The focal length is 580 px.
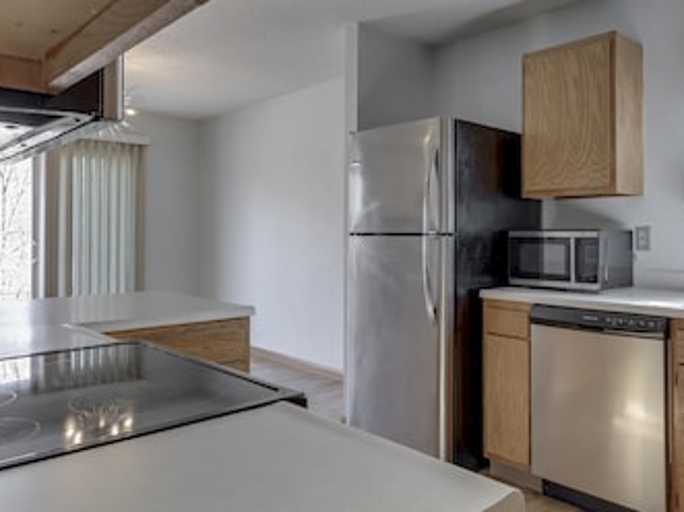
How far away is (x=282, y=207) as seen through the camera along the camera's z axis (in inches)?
210

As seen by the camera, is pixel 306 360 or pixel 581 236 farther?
pixel 306 360

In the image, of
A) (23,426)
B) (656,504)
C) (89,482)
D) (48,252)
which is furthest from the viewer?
(48,252)

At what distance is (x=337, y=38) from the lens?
3.71 m

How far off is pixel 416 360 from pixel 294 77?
2.75m

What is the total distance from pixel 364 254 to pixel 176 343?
47.4 inches

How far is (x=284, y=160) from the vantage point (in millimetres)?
5300

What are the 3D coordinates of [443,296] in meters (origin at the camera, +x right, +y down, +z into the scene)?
(0.51, 0.20, 2.77)

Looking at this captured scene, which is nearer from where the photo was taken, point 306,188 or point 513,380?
point 513,380

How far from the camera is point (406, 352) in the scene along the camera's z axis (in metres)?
2.96

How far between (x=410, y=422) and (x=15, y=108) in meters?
2.35

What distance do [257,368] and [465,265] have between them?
9.98ft

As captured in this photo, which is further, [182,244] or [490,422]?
[182,244]

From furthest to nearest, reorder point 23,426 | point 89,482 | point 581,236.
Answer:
1. point 581,236
2. point 23,426
3. point 89,482

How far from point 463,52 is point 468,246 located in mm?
1492

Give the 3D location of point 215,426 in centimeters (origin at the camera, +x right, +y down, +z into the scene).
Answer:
(-19, 27, 95)

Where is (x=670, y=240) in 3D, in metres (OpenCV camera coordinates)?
(1.60, -0.07, 2.57)

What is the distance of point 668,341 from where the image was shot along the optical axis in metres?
2.03

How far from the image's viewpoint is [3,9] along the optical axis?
2.69 feet

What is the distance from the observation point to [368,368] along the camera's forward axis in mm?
3190

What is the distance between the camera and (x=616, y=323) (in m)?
2.17

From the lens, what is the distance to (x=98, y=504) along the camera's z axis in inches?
27.4

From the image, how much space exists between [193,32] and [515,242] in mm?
2411
